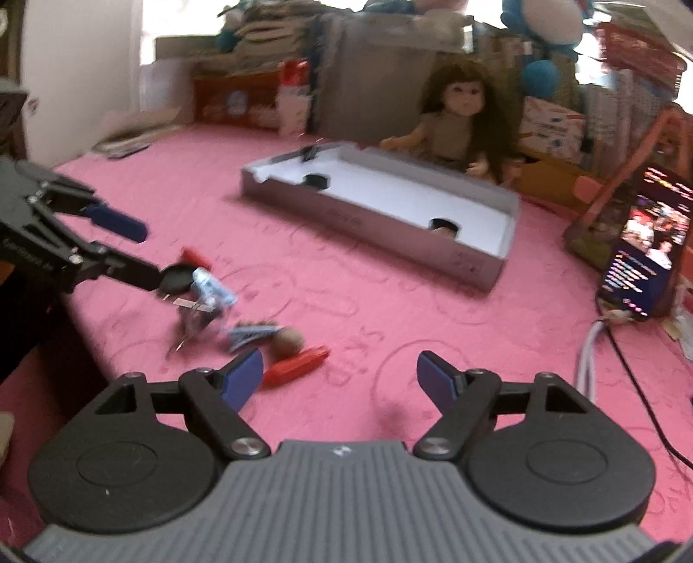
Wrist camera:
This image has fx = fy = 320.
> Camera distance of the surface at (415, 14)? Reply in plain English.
It's roughly 53.7 centimeters from the lens.
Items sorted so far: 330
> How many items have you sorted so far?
330 items
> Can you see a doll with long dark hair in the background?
Yes, a doll with long dark hair is behind the table's open box.
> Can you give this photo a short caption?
Robot grippers reach over small objects on a pink-covered table, with a doll and a lit phone nearby.
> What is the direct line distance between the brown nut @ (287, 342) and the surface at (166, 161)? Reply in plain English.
About 47.9 centimeters apart.
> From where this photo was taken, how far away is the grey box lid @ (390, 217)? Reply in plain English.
27.9 centimeters from the camera.
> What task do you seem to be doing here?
Sorting small items into a shallow box
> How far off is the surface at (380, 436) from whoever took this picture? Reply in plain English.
Somewhere near 15.1 centimeters.
